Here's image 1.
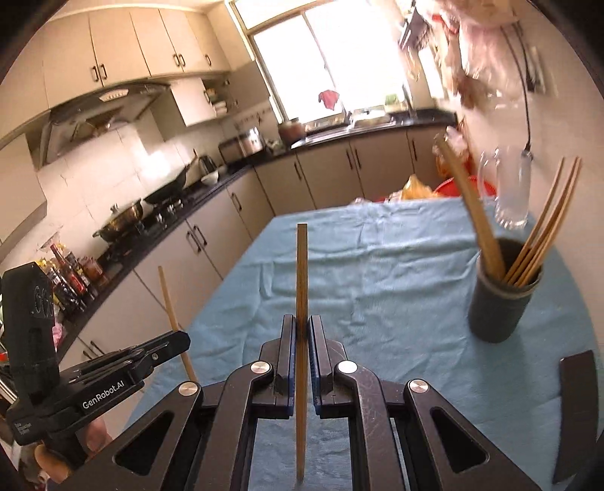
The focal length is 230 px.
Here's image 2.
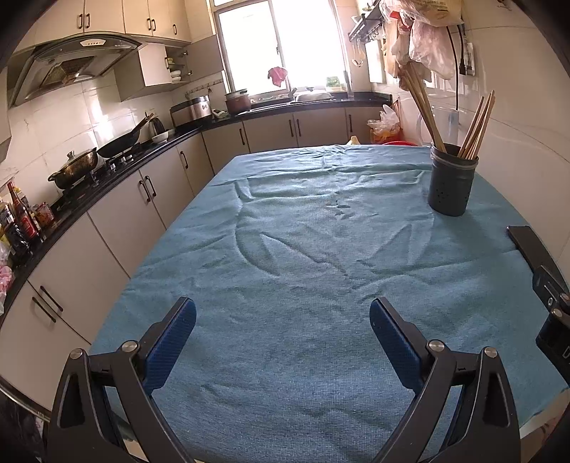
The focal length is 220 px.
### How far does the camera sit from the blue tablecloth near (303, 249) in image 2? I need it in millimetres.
275 millimeters

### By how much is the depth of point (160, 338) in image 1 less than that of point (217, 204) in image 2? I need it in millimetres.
258 millimeters

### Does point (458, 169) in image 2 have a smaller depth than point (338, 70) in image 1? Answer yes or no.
yes

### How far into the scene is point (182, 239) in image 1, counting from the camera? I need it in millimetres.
1057 millimeters

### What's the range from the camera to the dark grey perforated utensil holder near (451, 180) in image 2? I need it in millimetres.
244 millimeters

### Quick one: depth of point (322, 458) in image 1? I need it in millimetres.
170 millimeters

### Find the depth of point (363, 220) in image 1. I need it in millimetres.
509 millimeters

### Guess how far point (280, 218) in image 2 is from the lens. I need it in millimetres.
338 millimeters

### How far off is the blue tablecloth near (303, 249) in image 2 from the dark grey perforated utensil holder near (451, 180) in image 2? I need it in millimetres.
246 millimeters

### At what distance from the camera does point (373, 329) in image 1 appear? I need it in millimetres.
284 millimeters

